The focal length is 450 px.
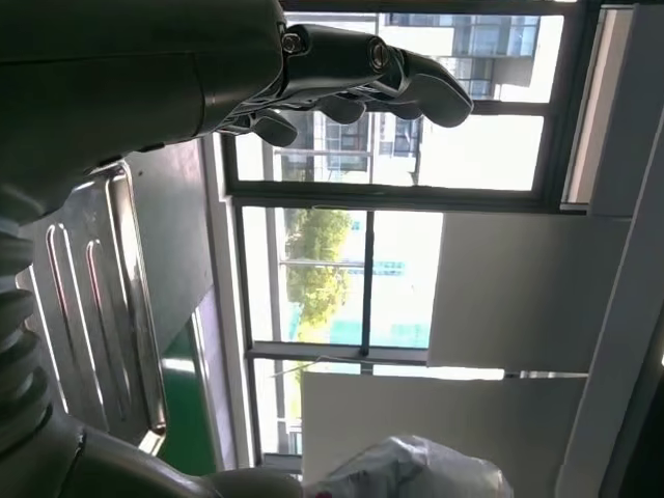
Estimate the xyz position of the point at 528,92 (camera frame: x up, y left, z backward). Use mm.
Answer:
(1021, -1286, -2906)

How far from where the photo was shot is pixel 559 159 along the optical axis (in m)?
2.974

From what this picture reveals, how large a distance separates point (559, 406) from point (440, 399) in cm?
87.9

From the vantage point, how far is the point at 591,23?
2725mm

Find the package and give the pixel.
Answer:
(419, 471)

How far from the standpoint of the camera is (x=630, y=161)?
2791 mm

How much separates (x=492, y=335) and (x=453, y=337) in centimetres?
27.4

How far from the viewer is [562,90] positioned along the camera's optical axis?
2.864m

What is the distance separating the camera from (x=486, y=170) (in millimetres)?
3077

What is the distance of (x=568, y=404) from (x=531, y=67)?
2.389 meters

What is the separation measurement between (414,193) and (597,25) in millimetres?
1513

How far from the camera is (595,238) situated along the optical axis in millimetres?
2962

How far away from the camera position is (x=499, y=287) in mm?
3128

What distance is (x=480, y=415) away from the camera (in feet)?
10.847

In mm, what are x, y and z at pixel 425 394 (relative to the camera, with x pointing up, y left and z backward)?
(-1083, -698, -3314)
